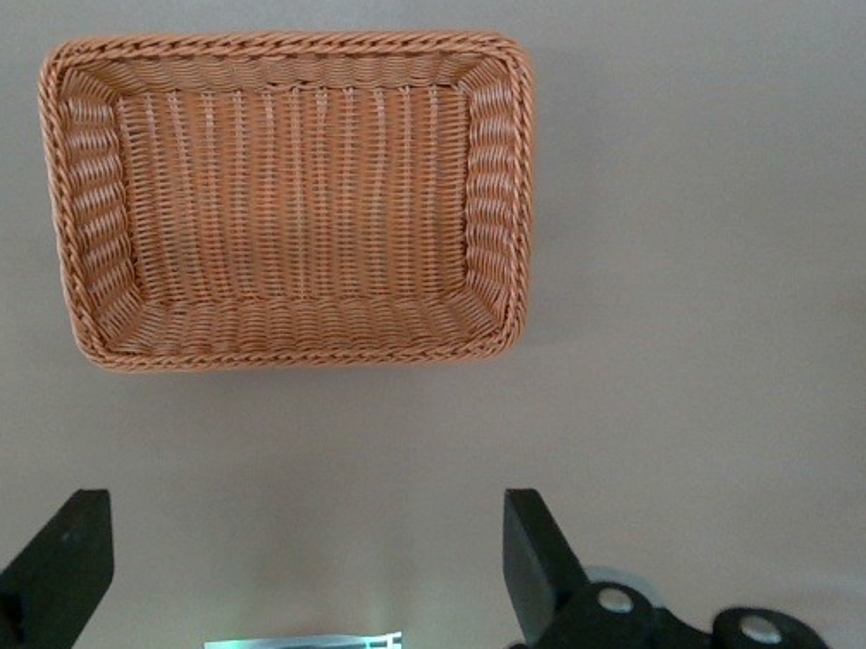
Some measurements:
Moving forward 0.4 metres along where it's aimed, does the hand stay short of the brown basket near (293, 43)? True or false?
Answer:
false
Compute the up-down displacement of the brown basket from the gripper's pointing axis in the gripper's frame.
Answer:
up: 0.18 metres
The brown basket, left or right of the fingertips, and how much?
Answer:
left: 0.03 metres
